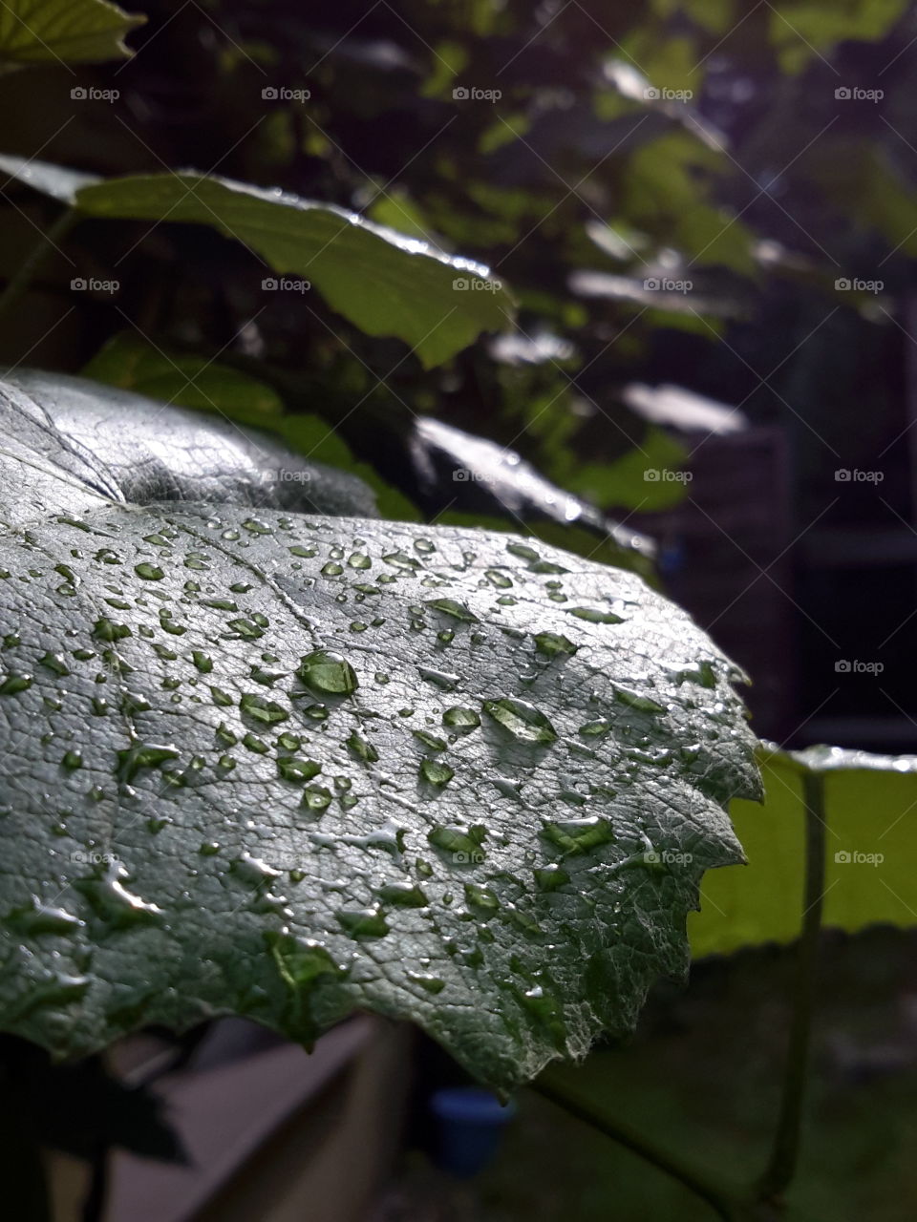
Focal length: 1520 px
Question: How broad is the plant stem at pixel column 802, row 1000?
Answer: ~0.3cm.

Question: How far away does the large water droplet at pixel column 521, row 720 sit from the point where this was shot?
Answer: ~20.0cm.

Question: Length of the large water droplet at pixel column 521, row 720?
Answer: ~1.1cm.

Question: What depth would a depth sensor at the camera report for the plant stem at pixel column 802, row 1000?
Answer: ~27.0cm.

